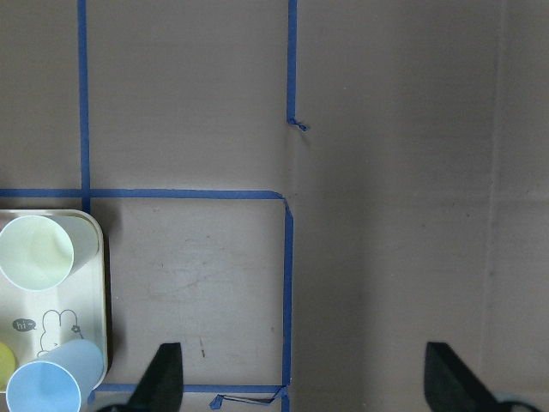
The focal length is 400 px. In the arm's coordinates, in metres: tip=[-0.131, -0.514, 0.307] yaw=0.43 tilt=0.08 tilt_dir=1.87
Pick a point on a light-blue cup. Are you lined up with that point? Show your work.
Light-blue cup: at (56, 382)
Going straight down, the gripper lands at: (286, 247)
Error right in the image ≈ -0.271 m
Error up in the image ≈ -0.150 m
Image right, in the arm's axes = (cos(yaw), sin(yaw)) = (cos(0.43), sin(0.43)) = (0.909, 0.417)
Image up, in the arm's axes = (-sin(yaw), cos(yaw)) = (-0.417, 0.909)
Move = error right × image right + error up × image up = -0.271 × (0.909, 0.417) + (-0.150) × (-0.417, 0.909) = (-0.184, -0.249) m
Goal = tip + move = (-0.131, -0.514) + (-0.184, -0.249) = (-0.315, -0.763) m
Distance to move = √((-0.184)² + (-0.249)²) = 0.310 m
Lined up (within 0.02 m)? 0.310 ≥ 0.02, so no
